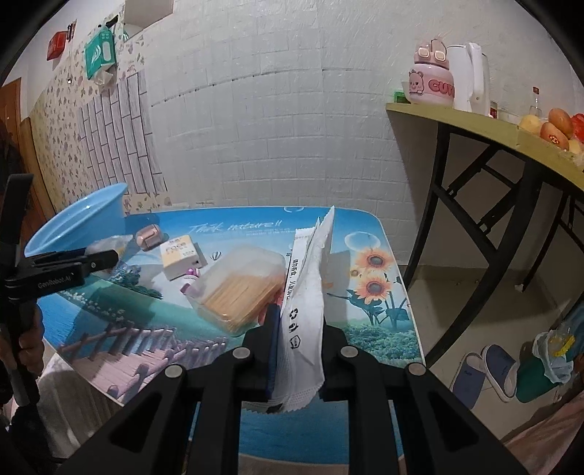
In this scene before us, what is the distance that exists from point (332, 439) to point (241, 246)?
0.25 m

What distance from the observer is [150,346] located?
0.548ft

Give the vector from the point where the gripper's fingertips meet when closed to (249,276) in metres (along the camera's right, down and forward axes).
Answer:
(-0.046, -0.010, 0.100)

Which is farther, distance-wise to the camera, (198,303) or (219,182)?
(219,182)

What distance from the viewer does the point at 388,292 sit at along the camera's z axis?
0.704ft

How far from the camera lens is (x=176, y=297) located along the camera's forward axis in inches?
8.68

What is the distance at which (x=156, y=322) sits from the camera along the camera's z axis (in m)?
0.19

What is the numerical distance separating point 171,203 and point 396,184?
962 millimetres

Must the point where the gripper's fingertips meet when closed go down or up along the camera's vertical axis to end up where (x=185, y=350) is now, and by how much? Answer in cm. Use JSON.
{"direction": "down", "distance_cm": 5.1}

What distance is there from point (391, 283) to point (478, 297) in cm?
30.9

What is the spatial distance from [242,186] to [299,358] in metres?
0.81

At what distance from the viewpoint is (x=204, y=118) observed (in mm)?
669

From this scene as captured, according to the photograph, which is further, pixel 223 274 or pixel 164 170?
pixel 164 170

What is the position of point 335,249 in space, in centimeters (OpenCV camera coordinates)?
(5.5, -0.2, 28.1)

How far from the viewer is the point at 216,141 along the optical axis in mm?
722

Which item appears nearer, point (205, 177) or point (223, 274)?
point (223, 274)

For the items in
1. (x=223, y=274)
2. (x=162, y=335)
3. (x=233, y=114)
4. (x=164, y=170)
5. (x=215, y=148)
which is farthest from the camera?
(x=164, y=170)

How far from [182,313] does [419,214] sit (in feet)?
2.80

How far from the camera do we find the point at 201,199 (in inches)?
34.88

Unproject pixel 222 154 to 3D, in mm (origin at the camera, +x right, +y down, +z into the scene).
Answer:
(-262, -361, 751)

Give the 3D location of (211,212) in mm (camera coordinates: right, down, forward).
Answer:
(-153, -73, 397)

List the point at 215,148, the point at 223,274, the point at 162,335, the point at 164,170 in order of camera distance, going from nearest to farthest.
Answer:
1. the point at 162,335
2. the point at 223,274
3. the point at 215,148
4. the point at 164,170

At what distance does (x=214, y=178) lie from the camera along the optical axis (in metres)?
0.82

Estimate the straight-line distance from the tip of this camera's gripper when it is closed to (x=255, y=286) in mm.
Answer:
90

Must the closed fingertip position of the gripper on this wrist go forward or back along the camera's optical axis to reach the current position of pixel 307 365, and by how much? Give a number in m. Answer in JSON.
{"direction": "back", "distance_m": 0.042}

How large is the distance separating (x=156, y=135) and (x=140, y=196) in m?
0.35

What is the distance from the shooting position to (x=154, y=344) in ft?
0.56
